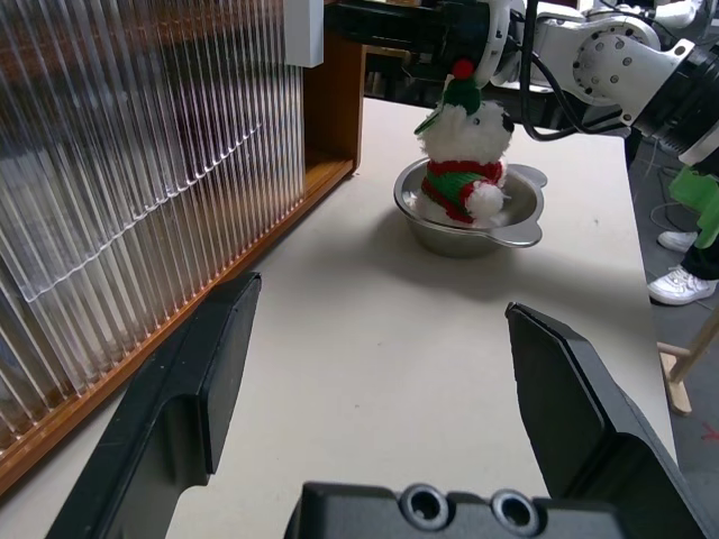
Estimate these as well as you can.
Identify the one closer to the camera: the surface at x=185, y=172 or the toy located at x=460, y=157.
surface at x=185, y=172
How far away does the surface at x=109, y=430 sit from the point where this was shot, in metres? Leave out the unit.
0.062
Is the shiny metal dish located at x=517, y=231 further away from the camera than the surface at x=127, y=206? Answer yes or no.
Yes
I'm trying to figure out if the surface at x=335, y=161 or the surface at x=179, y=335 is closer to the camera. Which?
surface at x=179, y=335
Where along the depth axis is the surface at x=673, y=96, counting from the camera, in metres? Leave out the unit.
0.270
